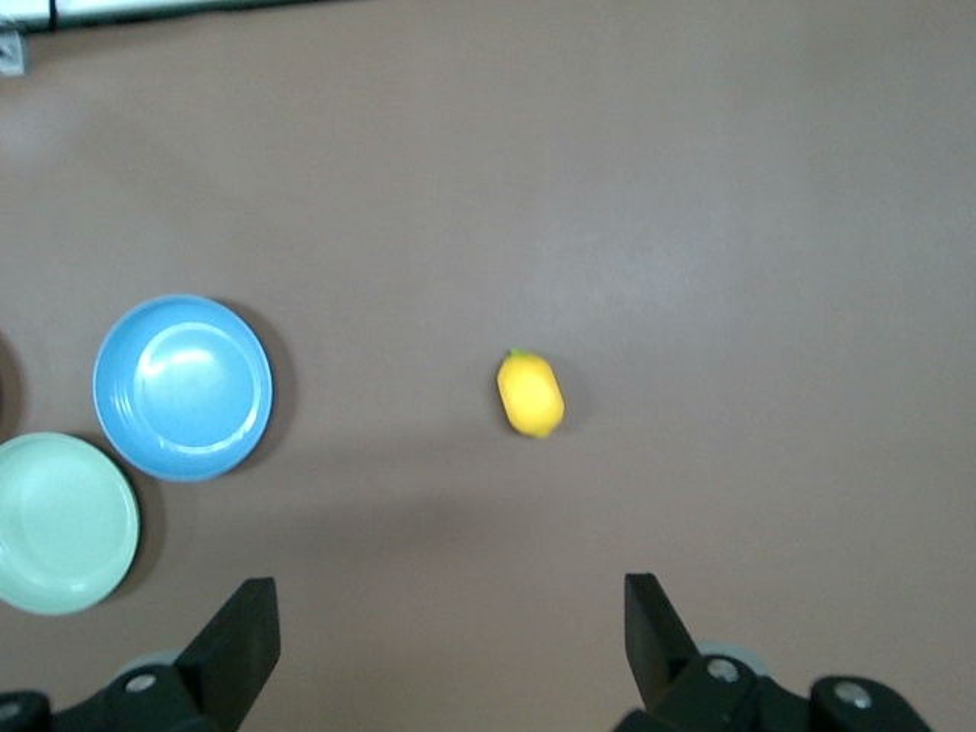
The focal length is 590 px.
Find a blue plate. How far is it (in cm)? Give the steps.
Location: (180, 389)
Endpoints: (172, 295), (192, 479)
Size in pixels = sqrt((192 - 172)^2 + (479 - 295)^2) = 185 px
Real size: about 19.7 cm
Distance = focal length * real size / size in pixels = 590 * 19.7 / 185 = 62.8 cm
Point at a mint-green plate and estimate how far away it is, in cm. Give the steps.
Location: (69, 511)
Endpoints: (69, 436), (69, 612)
Size in pixels = 612 - 436 = 176 px
Real size: about 19.4 cm
Distance = focal length * real size / size in pixels = 590 * 19.4 / 176 = 65.0 cm
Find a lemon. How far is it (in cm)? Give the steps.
Location: (529, 392)
Endpoints: (516, 350), (545, 437)
Size in pixels = sqrt((545 - 516)^2 + (437 - 350)^2) = 92 px
Real size: about 9.0 cm
Distance = focal length * real size / size in pixels = 590 * 9.0 / 92 = 57.7 cm
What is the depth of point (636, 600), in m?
0.14
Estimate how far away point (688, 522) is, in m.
0.62
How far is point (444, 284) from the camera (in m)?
0.63
